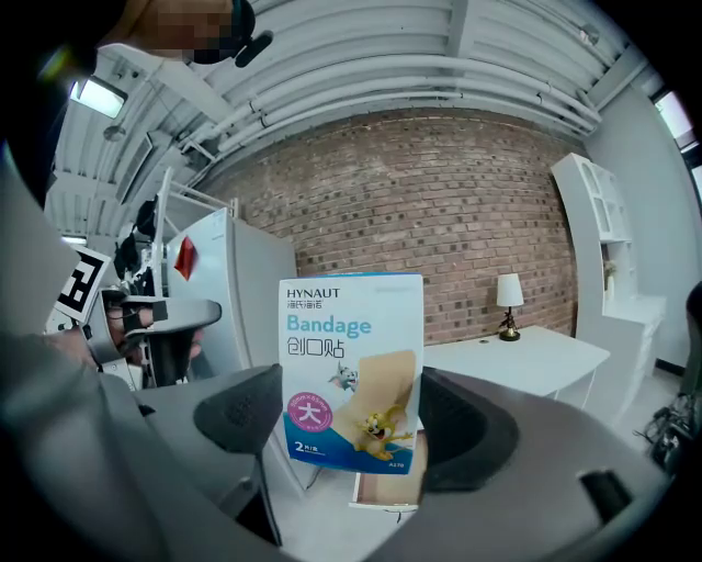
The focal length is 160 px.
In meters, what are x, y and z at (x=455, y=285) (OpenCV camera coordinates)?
(0.631, 0.018, 0.936)

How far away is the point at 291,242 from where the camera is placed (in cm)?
110.0

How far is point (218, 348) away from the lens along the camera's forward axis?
505 millimetres

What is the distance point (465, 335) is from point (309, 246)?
1178 millimetres

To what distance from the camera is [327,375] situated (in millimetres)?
78

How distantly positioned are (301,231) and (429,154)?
1050 mm

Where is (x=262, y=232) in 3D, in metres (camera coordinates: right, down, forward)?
(-0.433, -0.243, 0.717)

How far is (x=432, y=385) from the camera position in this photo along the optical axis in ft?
0.217

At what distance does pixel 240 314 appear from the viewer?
0.532 metres

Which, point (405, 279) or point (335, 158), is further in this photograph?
point (335, 158)

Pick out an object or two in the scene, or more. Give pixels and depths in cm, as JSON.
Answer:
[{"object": "bandage box", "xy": [351, 373], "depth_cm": 7.7}]

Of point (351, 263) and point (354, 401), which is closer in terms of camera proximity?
point (354, 401)

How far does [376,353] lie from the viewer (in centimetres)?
7.8

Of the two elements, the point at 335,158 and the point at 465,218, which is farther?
the point at 335,158

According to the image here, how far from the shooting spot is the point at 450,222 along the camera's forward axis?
928 mm

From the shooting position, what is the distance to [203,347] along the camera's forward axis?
0.521 metres

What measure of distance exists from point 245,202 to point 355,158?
959 mm

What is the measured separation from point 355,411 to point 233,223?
70.9 centimetres
